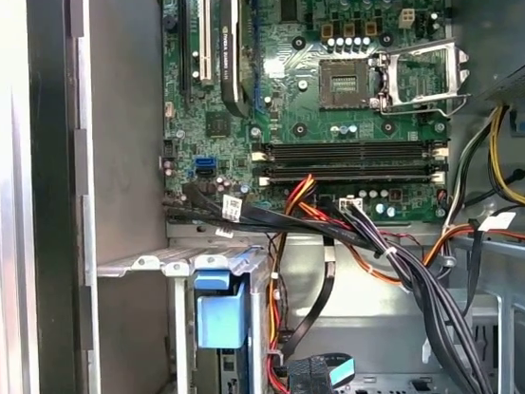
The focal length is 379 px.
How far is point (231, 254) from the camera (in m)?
0.243
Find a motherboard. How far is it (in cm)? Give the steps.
Pixel: (361, 84)
Edges: (165, 105), (443, 105)
Span in the image = 443 − 165 = 278 px
True span ≈ 23.5 cm
Depth = focal length × true span ÷ span in the image = 379 × 23.5 ÷ 278 = 32.0 cm
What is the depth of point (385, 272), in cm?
33.8
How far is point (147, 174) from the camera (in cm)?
30.1
